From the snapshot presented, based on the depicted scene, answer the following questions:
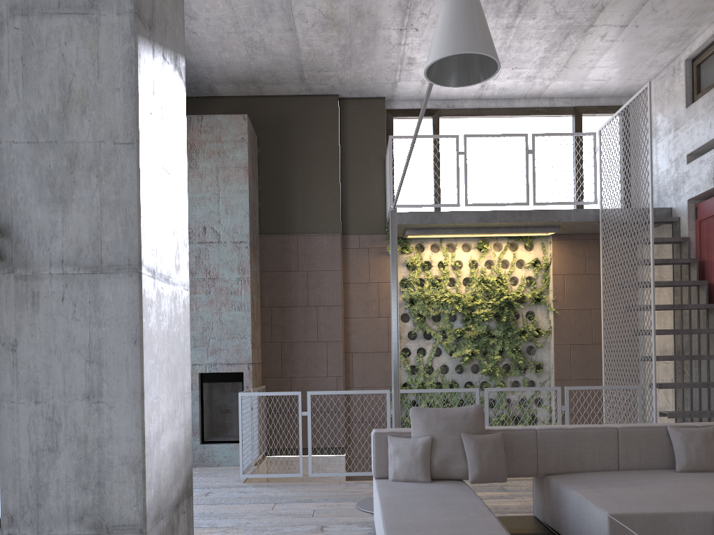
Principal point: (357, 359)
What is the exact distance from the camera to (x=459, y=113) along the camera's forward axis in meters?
8.95

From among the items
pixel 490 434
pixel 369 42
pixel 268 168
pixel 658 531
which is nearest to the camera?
pixel 658 531

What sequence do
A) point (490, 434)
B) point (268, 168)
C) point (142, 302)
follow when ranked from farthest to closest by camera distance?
point (268, 168) → point (490, 434) → point (142, 302)

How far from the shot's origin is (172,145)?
6.65 feet

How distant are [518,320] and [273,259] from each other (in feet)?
12.0

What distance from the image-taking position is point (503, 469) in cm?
441

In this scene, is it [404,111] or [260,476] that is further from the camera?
[404,111]

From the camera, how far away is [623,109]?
7.11 metres

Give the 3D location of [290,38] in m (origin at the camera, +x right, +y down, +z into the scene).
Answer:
(-0.78, -3.76, 7.17)

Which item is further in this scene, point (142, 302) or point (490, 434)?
point (490, 434)

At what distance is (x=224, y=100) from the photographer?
8.67m

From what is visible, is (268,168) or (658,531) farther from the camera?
(268,168)

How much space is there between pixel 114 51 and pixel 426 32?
6.31m

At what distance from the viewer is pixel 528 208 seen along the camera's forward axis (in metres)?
8.96

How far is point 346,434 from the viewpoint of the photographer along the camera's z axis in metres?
8.79

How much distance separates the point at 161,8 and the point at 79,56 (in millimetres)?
384

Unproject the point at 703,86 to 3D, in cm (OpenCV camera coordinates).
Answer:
(418, -330, 737)

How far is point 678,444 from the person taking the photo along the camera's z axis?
4.54 meters

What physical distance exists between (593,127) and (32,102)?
8.90 metres

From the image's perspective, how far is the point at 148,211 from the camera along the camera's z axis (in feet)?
5.84

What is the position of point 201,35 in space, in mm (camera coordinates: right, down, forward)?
(-1798, -3746, 7055)

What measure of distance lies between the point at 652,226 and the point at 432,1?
334 cm

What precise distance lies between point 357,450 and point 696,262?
4992 mm
